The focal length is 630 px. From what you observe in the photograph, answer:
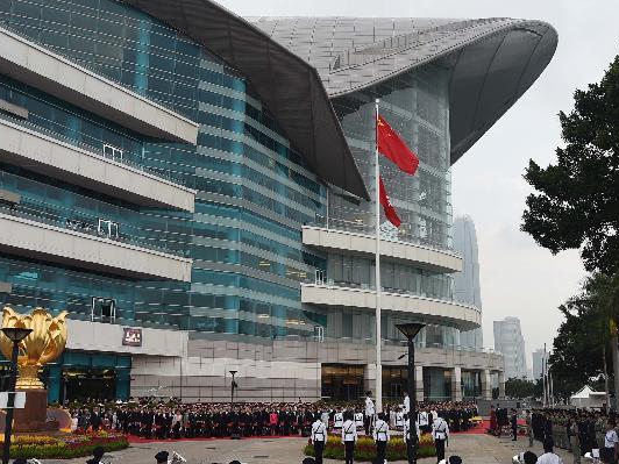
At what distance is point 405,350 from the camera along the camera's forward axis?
64.1 m

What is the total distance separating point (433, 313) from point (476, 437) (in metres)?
34.2

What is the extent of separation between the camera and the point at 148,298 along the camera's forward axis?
53036 millimetres

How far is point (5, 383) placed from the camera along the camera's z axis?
42791 millimetres

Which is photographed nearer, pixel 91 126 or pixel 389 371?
pixel 91 126

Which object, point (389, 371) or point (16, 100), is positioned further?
point (389, 371)

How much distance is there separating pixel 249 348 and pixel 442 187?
35.6m

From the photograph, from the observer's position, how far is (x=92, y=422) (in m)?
35.2

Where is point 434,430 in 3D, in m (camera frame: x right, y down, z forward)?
(4.85, 7.71, 23.51)

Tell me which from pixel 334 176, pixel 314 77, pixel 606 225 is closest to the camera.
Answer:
pixel 606 225

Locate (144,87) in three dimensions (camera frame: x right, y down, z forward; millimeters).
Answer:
(-13921, -12243, 56014)

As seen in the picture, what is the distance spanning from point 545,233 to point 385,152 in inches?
376

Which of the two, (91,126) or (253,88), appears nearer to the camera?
(91,126)

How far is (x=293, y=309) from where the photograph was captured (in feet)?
205

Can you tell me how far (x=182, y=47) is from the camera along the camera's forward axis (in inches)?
2335

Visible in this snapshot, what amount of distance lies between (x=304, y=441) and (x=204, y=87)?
3758 cm

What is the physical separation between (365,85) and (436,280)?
24408 mm

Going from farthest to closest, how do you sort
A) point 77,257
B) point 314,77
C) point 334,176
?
point 334,176
point 314,77
point 77,257

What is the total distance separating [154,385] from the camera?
167 feet

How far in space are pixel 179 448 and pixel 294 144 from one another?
43973 millimetres

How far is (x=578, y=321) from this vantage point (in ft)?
224

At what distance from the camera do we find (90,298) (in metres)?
49.3

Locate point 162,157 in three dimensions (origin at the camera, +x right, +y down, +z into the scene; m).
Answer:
(-12.64, -6.38, 56.34)
